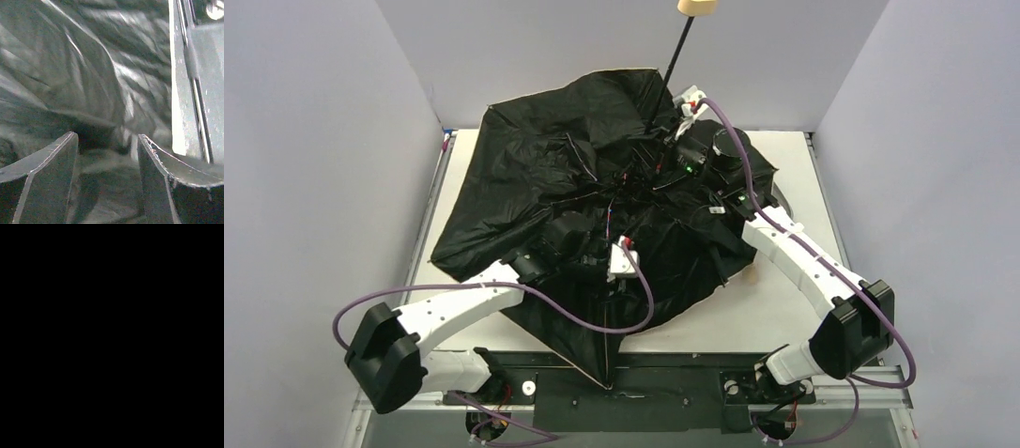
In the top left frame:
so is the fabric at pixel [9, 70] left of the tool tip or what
yes

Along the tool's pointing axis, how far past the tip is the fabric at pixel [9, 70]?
~16.5 cm

